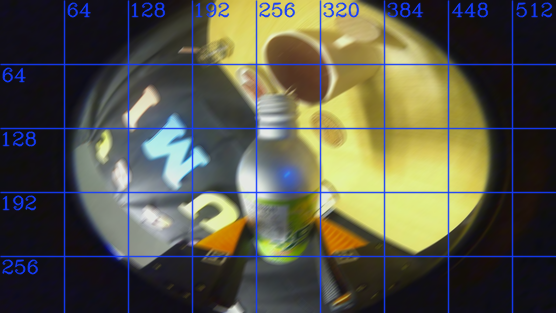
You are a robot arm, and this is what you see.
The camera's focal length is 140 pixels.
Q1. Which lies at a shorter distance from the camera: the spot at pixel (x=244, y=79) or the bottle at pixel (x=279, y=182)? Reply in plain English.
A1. Of the spot at pixel (x=244, y=79) and the bottle at pixel (x=279, y=182), nearest the camera position is the bottle at pixel (x=279, y=182).

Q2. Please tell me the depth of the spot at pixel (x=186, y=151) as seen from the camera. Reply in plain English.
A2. Along the camera's viewing axis, the spot at pixel (x=186, y=151) is 615 mm out.

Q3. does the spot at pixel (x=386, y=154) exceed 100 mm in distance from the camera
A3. Yes

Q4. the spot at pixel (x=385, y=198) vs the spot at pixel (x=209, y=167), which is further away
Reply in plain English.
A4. Of the spot at pixel (x=385, y=198) and the spot at pixel (x=209, y=167), the one farther from the camera is the spot at pixel (x=209, y=167).

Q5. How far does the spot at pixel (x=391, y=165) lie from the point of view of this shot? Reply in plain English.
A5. In this image, the depth of the spot at pixel (x=391, y=165) is roughly 210 mm.

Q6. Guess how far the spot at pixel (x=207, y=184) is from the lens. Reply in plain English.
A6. From the look of it, the spot at pixel (x=207, y=184) is 684 mm from the camera.

